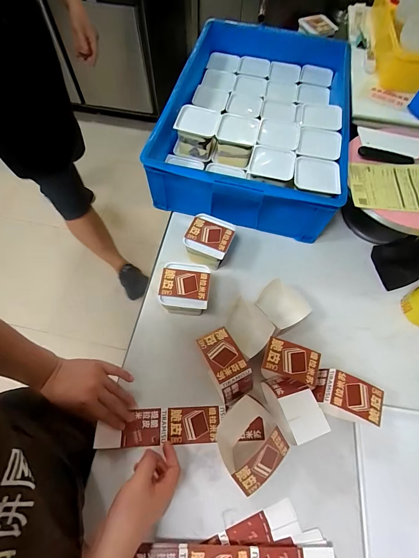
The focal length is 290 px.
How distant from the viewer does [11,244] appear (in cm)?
194.4

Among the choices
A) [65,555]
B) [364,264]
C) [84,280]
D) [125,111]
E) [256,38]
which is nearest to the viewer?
[65,555]

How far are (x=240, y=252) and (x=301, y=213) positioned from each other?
16.3 cm

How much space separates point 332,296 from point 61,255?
1824 mm

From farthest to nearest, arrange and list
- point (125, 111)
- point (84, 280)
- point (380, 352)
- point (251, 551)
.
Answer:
1. point (125, 111)
2. point (84, 280)
3. point (380, 352)
4. point (251, 551)

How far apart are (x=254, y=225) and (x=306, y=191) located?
155mm

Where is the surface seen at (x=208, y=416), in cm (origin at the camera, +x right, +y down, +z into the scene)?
(-0.1, 25.4, 53.4)

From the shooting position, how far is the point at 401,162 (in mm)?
645

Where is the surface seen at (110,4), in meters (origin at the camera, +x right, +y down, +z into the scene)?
(-0.557, -1.539, 1.626)

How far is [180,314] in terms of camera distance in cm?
62.4

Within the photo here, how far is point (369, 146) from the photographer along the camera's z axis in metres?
0.663

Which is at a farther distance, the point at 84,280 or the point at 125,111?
the point at 125,111

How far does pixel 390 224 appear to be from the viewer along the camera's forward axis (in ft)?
1.945

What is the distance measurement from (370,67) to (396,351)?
0.762 metres

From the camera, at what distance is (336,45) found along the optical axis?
0.880 metres

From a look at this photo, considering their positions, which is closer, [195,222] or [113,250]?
[195,222]

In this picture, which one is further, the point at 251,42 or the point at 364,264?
the point at 251,42

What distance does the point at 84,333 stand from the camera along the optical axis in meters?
1.588

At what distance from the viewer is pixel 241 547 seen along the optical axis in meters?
0.438

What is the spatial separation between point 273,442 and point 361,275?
443 millimetres

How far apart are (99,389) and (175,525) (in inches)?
9.69

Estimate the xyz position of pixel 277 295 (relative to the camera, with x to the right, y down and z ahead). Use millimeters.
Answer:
(147, 35, 625)

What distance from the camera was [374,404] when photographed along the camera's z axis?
488 mm
